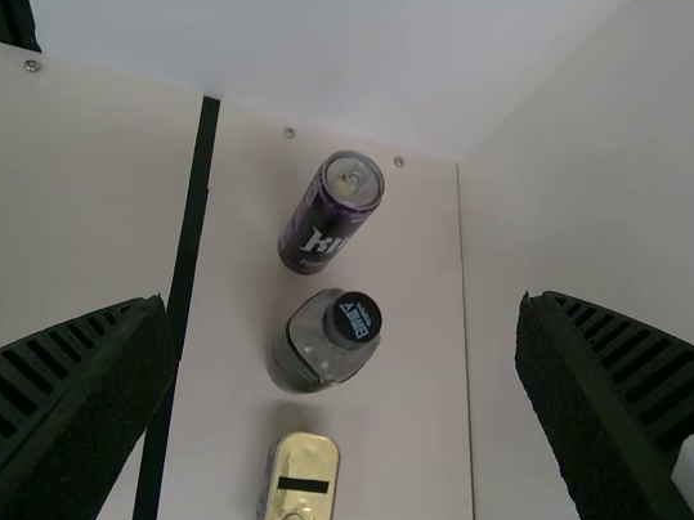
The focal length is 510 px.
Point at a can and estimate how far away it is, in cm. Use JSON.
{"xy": [344, 193], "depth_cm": 40.7}
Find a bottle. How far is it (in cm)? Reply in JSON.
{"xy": [326, 341], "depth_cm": 36.5}
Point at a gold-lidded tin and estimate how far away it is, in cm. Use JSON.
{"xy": [295, 509], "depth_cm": 40.8}
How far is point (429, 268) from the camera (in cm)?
59.8
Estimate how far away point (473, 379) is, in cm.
56.0
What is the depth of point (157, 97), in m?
0.532
